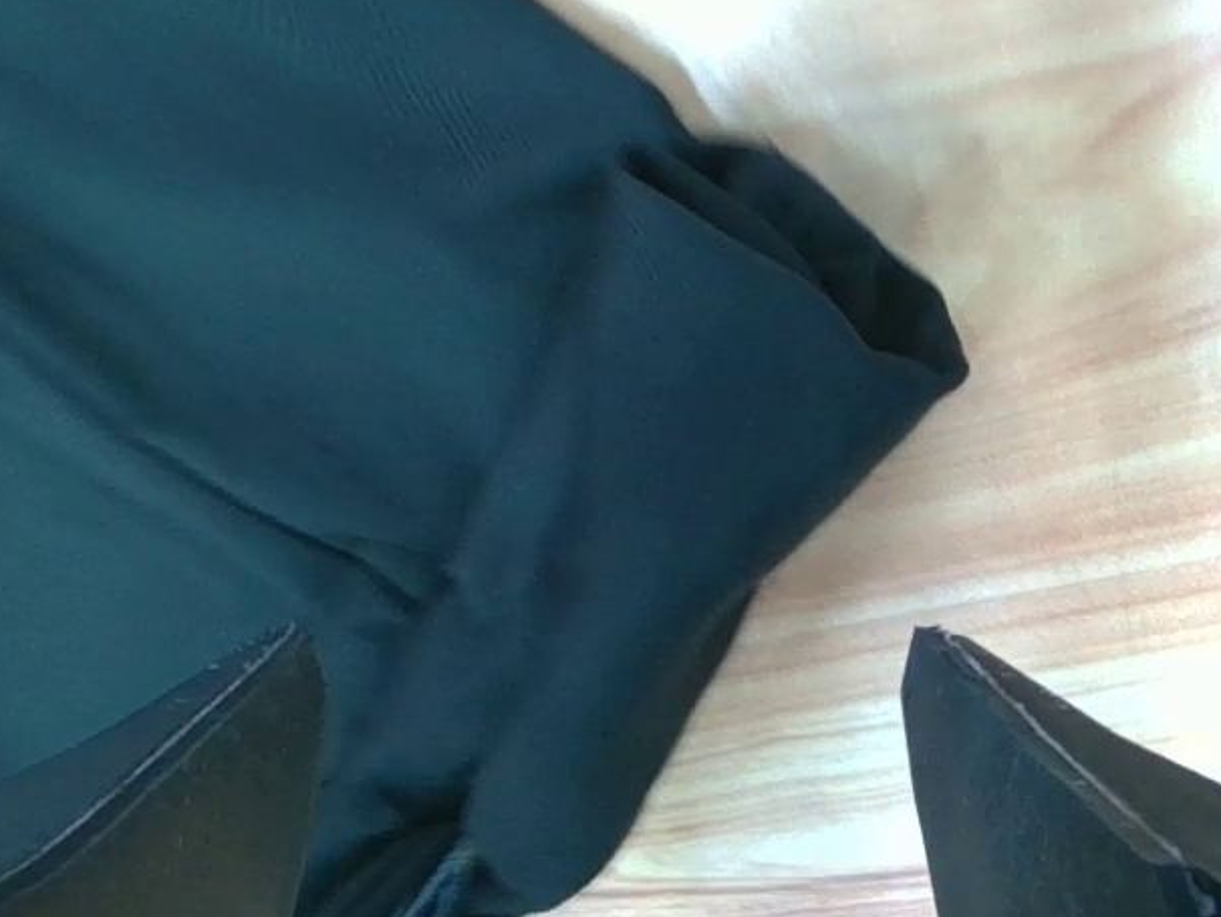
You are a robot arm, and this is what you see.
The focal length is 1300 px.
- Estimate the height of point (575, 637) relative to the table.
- Its height is 0.6 inches.
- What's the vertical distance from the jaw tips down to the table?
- The tips are 2.7 inches up.
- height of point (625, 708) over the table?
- Its height is 0.7 inches.
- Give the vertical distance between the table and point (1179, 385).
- It's 0.0 inches up.
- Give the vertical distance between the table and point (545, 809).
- It's 0.8 inches up.
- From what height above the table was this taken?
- It's 7.6 inches up.
